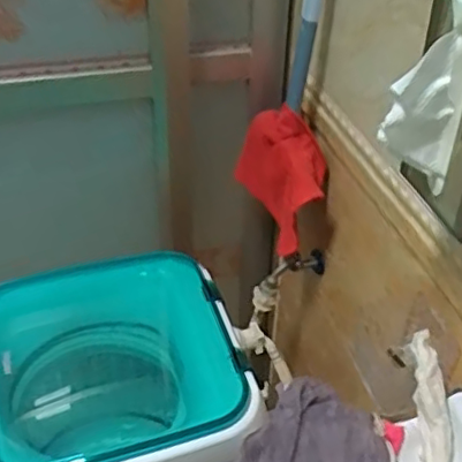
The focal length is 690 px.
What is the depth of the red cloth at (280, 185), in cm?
115.4
